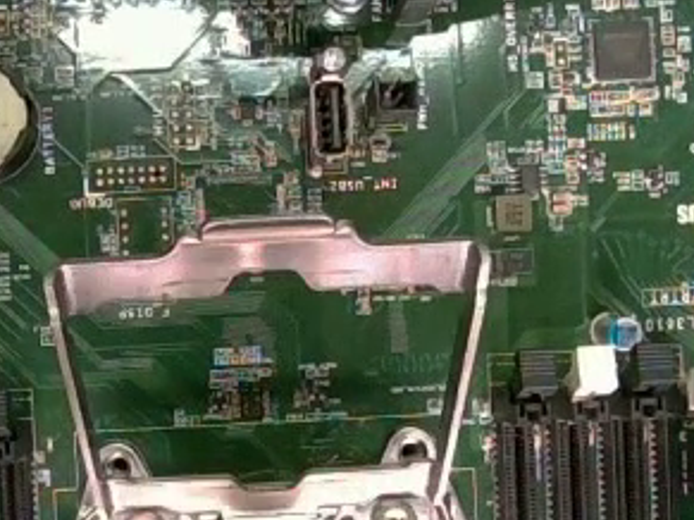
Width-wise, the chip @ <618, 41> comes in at 1.1 centimeters.
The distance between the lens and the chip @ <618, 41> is 17.8 centimeters.
